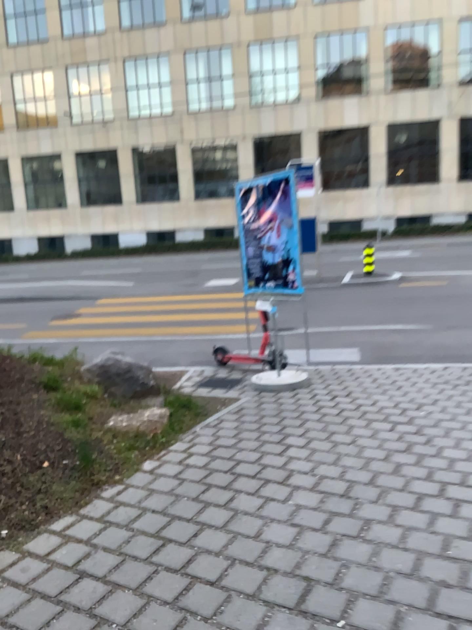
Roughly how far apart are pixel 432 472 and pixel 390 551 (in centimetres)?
95

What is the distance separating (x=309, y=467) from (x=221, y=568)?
45.4 inches

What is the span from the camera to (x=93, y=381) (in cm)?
469

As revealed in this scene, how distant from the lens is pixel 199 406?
4898 millimetres

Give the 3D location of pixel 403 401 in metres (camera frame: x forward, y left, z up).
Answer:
(4.78, -1.52, -0.84)

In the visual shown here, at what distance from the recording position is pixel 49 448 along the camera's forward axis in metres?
3.58

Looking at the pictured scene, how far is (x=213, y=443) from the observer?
397 cm

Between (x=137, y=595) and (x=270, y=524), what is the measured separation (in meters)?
0.80

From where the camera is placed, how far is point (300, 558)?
2.52m

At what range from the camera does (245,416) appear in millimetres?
4605

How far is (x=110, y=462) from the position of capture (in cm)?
352

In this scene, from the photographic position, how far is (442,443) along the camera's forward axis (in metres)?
3.77

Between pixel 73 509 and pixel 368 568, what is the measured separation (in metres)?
1.68

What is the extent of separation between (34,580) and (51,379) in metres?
2.26

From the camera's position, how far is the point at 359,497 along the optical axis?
10.0 feet

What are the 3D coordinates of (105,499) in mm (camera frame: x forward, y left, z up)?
(3164, 774, -1145)

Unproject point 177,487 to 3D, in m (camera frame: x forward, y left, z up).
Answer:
(3.28, 0.36, -1.11)
